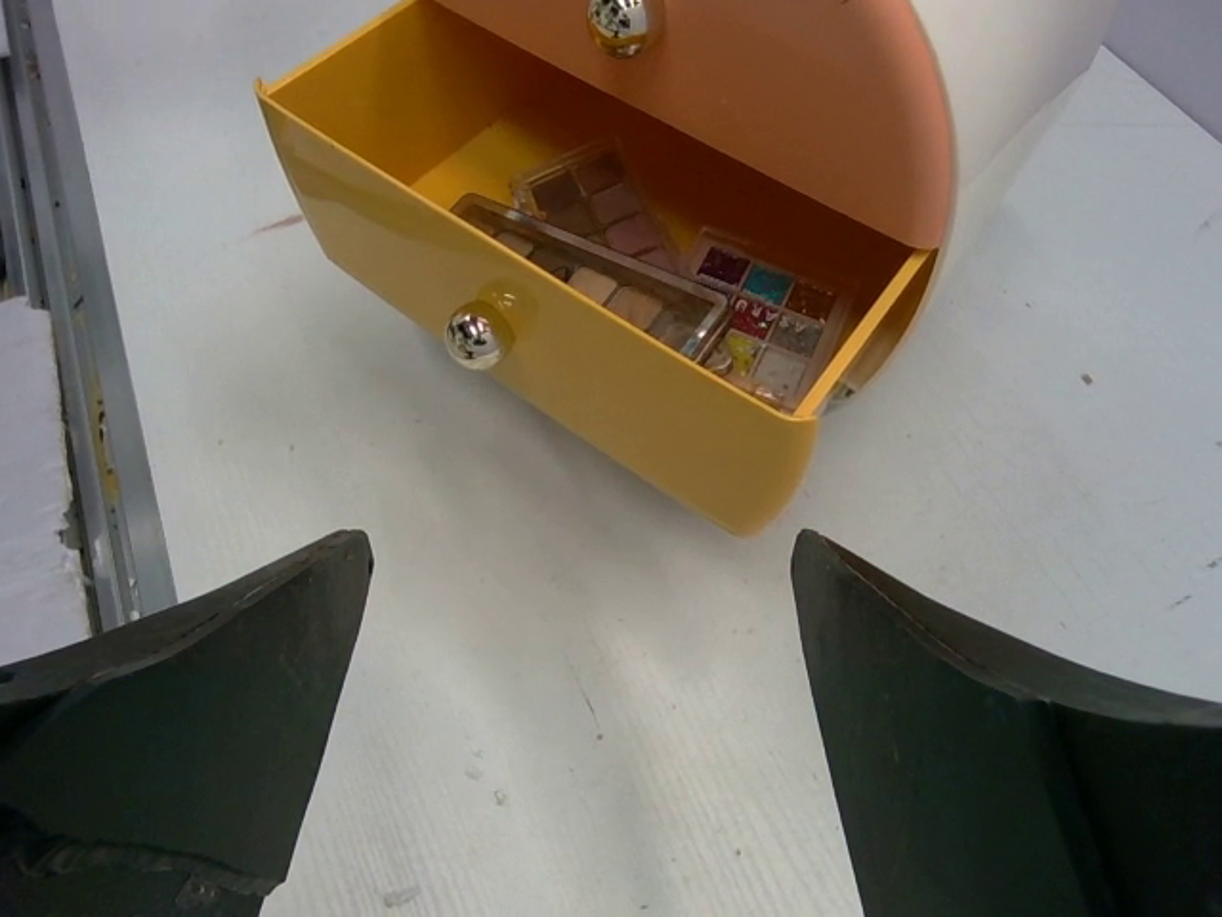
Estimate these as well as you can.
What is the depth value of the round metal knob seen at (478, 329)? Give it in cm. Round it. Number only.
25

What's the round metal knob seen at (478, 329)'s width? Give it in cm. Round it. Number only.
2

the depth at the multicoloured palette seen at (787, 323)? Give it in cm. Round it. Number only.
30

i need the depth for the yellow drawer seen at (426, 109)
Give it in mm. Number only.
315

